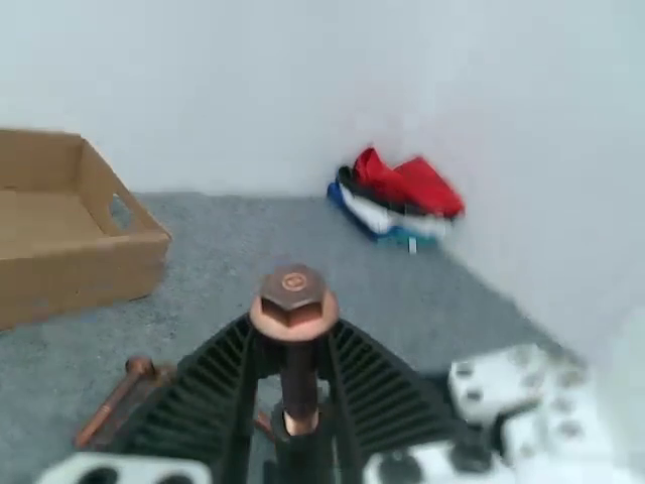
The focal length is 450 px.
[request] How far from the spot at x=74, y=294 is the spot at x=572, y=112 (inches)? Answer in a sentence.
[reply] The vector from the spot at x=572, y=112 to the spot at x=74, y=294 has a length of 25.5 inches.
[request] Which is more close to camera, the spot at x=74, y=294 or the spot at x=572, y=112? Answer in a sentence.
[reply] Checking the spot at x=74, y=294 against the spot at x=572, y=112, the one with less depth is the spot at x=74, y=294.
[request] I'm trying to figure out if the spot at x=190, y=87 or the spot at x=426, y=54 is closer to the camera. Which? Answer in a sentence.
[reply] The spot at x=190, y=87 and the spot at x=426, y=54 differ in depth, and the closer of them is the spot at x=190, y=87.
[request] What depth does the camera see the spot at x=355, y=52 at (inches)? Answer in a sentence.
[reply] The distance from the camera to the spot at x=355, y=52 is 25.7 inches.
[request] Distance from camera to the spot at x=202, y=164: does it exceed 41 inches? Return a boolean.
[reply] false
